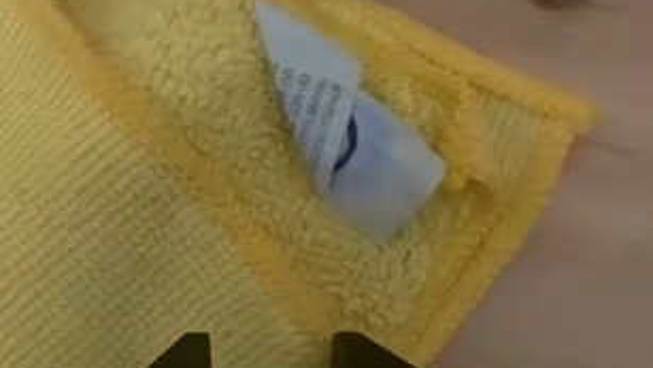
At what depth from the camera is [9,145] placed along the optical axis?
0.114 metres

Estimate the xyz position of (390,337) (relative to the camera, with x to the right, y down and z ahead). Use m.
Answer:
(0.011, 0.027, 0.122)

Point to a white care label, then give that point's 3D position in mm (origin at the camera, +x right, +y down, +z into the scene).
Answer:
[345,124], at (3, -9, 114)

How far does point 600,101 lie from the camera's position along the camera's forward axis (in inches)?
5.06

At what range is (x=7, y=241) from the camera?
112 mm

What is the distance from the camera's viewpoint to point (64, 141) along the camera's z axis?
4.38 inches

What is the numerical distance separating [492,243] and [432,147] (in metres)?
0.020

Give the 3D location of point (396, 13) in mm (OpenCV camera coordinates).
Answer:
(12, -30, 130)

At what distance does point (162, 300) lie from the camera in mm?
114

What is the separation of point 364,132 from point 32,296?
0.205 ft

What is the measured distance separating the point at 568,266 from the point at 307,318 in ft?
0.154

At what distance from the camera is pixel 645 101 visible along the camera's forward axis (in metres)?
0.128

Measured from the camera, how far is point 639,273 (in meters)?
0.127

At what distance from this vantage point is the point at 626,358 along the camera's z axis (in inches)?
4.98
